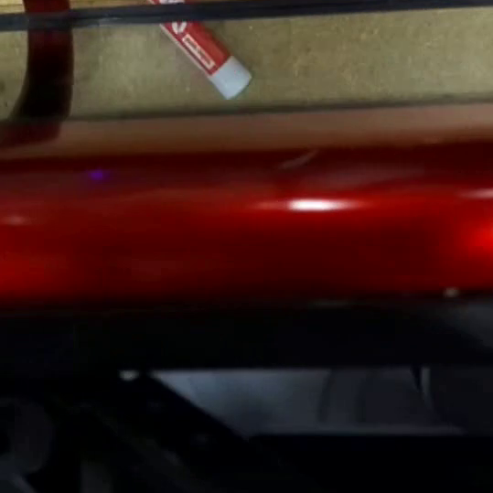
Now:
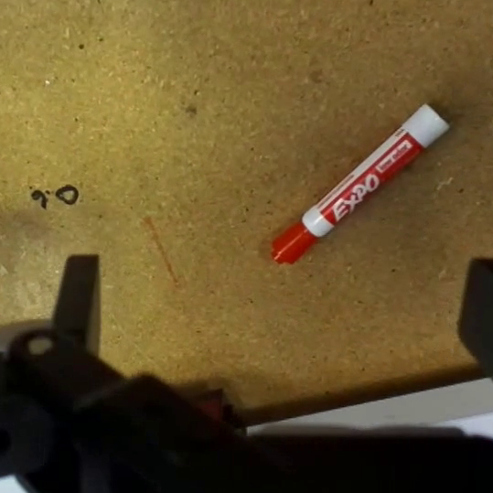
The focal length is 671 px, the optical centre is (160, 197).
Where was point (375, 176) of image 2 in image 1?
out of view
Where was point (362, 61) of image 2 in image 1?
out of view
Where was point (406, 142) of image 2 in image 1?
out of view
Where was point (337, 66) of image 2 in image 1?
out of view
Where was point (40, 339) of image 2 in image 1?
on the gripper
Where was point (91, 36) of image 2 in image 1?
out of view
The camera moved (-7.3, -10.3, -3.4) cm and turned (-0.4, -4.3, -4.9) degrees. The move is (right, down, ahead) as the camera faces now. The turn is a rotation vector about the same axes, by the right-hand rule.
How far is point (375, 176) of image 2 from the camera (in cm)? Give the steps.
Match in image 1: out of view, so can't triangulate
Depth ≈ 36.7 cm
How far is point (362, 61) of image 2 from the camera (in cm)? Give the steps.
Match in image 1: out of view, so can't triangulate
Depth ≈ 36.3 cm
